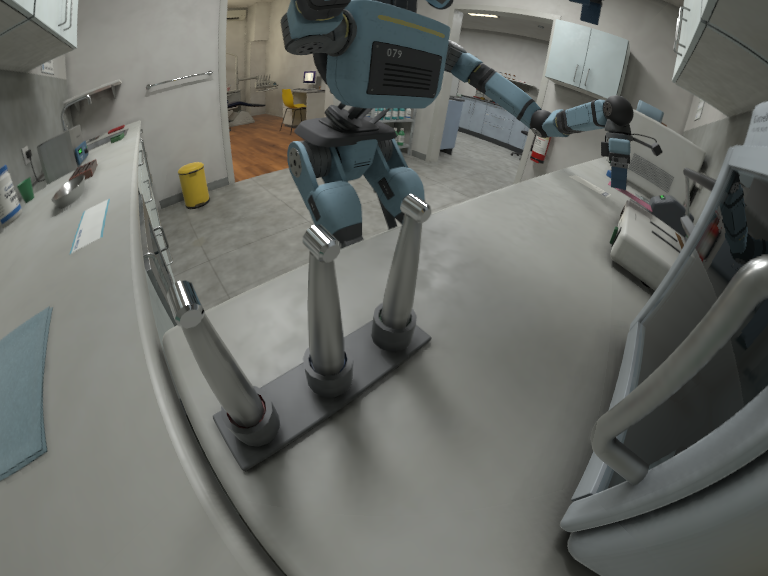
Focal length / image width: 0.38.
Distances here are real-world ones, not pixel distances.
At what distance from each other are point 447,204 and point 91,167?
8.466 feet

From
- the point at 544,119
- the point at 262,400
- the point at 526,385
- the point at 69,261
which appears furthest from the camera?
the point at 544,119

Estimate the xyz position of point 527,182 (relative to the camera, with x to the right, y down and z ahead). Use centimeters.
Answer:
(34.4, -25.3, 60.6)

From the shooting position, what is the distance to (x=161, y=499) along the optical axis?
0.107 m

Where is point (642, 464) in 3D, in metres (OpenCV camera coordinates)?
(0.115, 0.078, 0.075)

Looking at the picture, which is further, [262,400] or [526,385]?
[526,385]

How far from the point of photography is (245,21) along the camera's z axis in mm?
4414

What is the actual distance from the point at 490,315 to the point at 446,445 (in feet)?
0.441

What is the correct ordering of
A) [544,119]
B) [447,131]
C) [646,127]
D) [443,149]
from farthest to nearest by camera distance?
[443,149], [447,131], [646,127], [544,119]

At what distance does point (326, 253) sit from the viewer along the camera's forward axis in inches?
4.45

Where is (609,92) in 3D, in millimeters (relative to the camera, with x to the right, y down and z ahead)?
(1806, -1566, 1439)

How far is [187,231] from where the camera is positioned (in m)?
1.882

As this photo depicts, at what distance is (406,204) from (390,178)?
3.115 feet

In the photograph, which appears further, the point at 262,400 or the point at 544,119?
the point at 544,119

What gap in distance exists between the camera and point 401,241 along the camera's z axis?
162 millimetres

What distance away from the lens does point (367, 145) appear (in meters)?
0.915

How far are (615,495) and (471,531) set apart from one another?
0.277 feet

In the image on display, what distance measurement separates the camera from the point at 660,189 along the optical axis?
2.997 feet

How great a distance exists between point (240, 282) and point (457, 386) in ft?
5.257

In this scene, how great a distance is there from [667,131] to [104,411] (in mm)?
1887

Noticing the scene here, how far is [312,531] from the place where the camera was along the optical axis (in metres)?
0.117

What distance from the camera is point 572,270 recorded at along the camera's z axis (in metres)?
0.339
